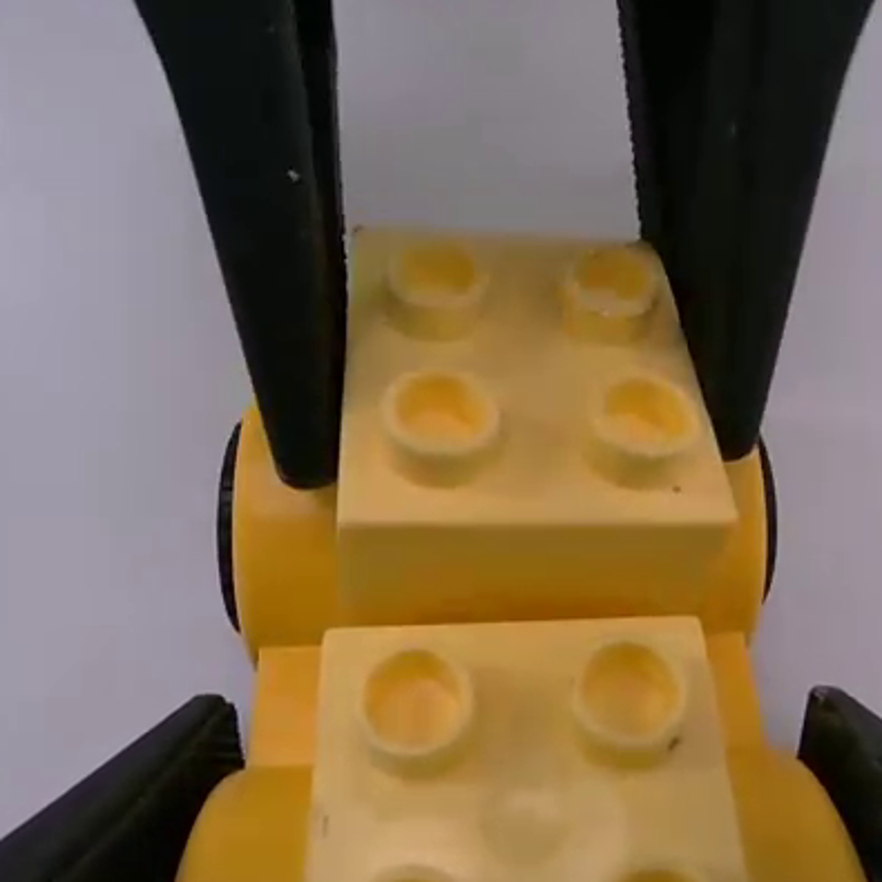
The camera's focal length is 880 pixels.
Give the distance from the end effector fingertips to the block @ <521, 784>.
0.029 m.
